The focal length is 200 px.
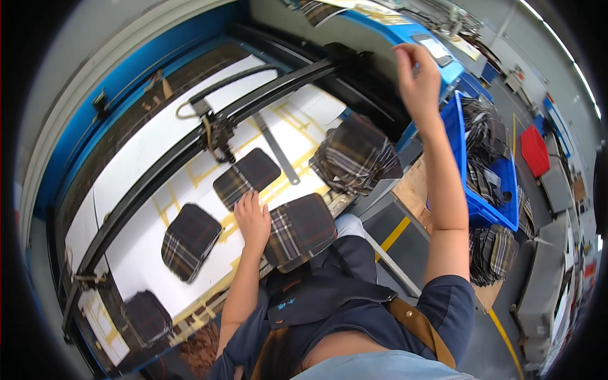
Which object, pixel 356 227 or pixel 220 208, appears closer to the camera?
pixel 220 208

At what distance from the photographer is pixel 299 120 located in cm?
64.2

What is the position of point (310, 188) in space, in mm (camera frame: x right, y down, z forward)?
(-9, -1, 554)

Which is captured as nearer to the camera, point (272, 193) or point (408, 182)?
point (272, 193)

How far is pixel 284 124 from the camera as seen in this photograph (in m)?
0.63

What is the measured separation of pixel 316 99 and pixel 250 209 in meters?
0.46

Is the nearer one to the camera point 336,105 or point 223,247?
point 223,247

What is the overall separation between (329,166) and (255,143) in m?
0.25

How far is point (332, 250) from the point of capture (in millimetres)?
735

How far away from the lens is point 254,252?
432mm

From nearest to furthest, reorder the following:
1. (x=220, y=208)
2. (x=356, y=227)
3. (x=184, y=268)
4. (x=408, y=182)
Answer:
(x=184, y=268) < (x=220, y=208) < (x=408, y=182) < (x=356, y=227)

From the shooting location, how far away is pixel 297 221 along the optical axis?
507mm

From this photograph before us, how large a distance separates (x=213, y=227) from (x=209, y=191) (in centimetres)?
11.8

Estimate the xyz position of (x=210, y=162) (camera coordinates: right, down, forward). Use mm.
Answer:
(-341, -85, 577)

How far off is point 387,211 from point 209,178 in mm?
1162

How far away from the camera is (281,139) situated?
24.01 inches

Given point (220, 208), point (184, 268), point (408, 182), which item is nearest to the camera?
point (184, 268)

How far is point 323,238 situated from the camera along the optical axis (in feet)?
1.68

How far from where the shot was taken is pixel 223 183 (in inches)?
21.43

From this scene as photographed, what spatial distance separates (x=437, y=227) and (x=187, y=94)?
95.4 cm

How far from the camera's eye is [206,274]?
0.43m

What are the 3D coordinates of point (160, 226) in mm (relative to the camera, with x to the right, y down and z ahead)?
(-469, 115, 454)

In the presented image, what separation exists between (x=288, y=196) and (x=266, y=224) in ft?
0.34
